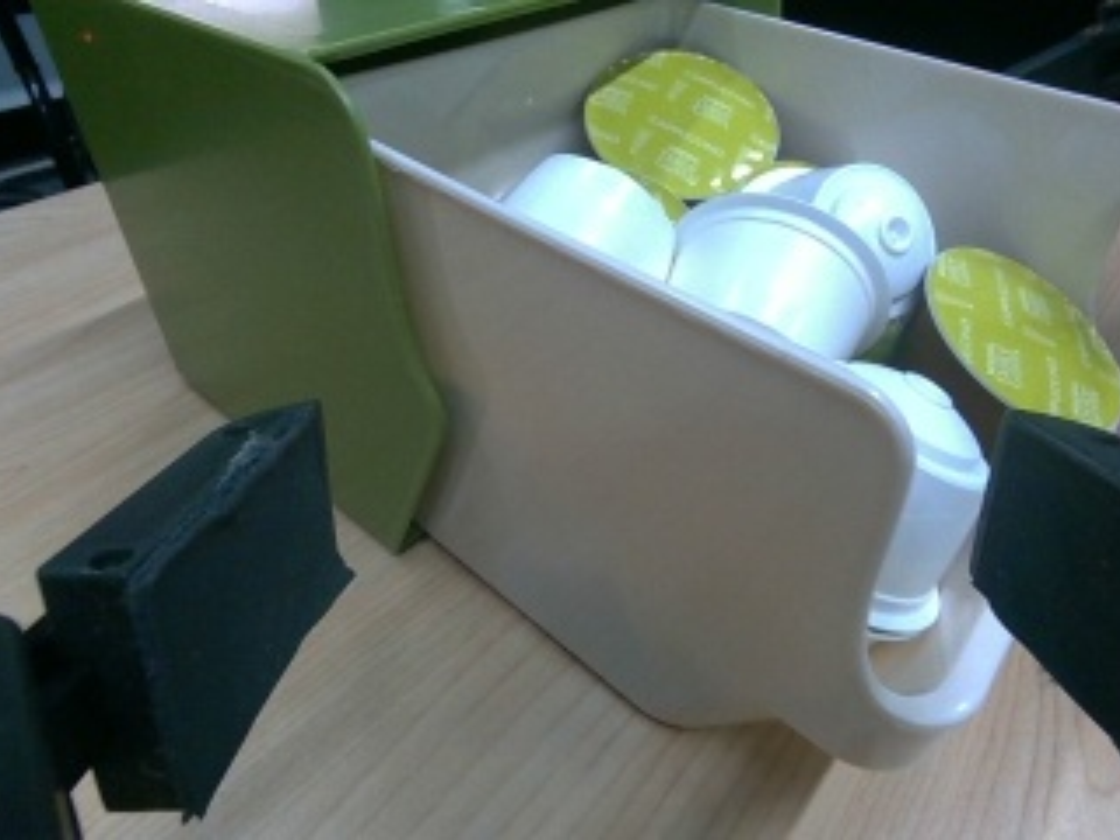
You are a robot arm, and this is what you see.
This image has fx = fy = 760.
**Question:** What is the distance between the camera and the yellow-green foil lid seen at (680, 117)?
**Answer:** 203 mm

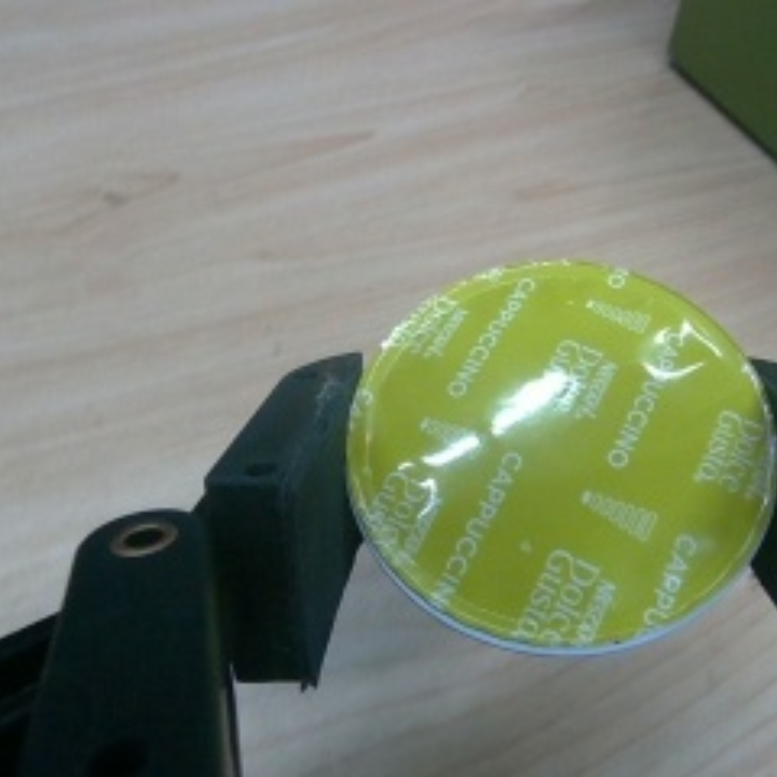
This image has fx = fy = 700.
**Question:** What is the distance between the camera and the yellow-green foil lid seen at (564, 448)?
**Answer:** 76 mm

